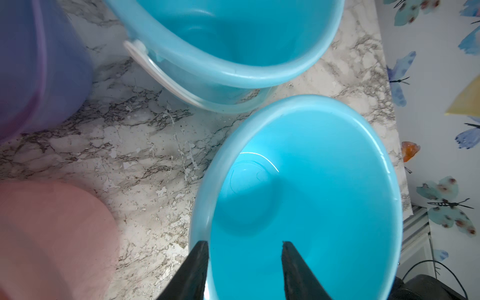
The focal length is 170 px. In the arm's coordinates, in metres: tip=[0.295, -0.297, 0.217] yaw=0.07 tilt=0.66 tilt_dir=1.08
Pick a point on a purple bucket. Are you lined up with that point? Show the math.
Purple bucket: pixel (45, 71)
Spot straight below the gripper: (196, 194)
Gap right in the picture ≈ -0.124 m
Gap up in the picture ≈ 0.108 m
Picture right, in the arm's axes = (cos(yaw), sin(yaw)) = (cos(0.07), sin(0.07)) = (0.998, 0.070)
Picture up, in the arm's axes = (-sin(yaw), cos(yaw)) = (-0.070, 0.998)
Move = gap right × picture right + gap up × picture up = -0.124 × (0.998, 0.070) + 0.108 × (-0.070, 0.998) = (-0.131, 0.099) m
Goal = tip + move = (0.295, -0.297) + (-0.131, 0.099) = (0.164, -0.198) m
Length of the move = √((-0.131)² + 0.099²) = 0.164 m
Lined up (within 0.02 m)? 0.164 ≥ 0.02, so no
